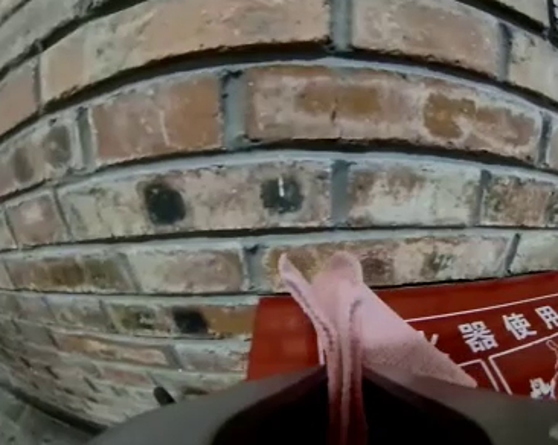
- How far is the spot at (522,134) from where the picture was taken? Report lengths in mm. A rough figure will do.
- roughly 117 mm
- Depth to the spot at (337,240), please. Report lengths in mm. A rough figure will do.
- roughly 170 mm
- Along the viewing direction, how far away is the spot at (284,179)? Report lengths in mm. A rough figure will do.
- roughly 158 mm
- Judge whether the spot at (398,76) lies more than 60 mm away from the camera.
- yes
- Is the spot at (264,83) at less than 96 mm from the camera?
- no
